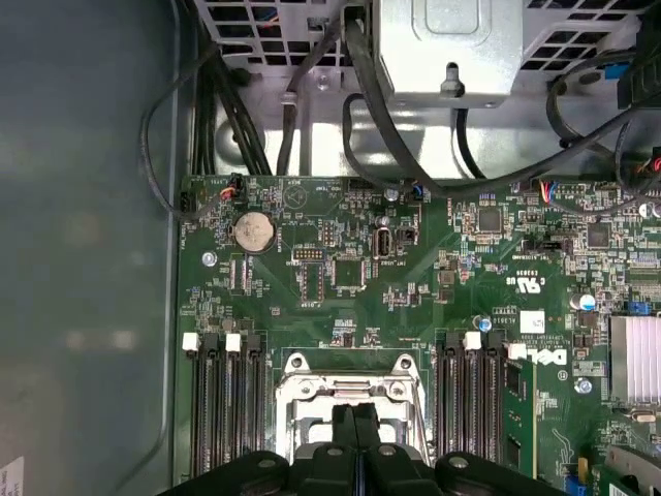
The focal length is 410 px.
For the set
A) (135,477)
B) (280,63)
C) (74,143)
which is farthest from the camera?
(280,63)

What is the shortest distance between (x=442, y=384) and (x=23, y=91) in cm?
20.5

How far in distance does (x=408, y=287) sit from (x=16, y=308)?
0.164m

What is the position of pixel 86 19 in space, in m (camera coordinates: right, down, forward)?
(-0.082, -0.079, 0.136)

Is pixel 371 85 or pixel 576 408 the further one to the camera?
pixel 576 408

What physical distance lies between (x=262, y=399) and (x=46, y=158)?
144mm

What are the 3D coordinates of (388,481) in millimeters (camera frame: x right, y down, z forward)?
(13, 51, 91)

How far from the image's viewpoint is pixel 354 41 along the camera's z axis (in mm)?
148

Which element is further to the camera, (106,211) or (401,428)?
(401,428)

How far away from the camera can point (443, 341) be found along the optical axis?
20.5 cm

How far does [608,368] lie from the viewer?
0.212 meters

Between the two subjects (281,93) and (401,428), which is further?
(281,93)

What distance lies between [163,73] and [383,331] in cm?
16.8

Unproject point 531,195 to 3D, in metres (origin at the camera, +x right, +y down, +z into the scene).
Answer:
(0.108, -0.031, 0.217)

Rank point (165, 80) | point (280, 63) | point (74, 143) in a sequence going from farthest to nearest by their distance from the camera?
point (280, 63) → point (165, 80) → point (74, 143)

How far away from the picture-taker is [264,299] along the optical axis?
0.214 metres

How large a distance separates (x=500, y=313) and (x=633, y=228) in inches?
3.37

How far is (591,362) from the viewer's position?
0.213m

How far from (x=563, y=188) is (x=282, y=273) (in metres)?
0.156

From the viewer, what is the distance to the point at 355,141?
0.232 metres

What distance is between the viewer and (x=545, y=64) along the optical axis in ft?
0.717

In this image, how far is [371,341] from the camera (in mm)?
213

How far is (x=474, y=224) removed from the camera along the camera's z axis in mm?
216
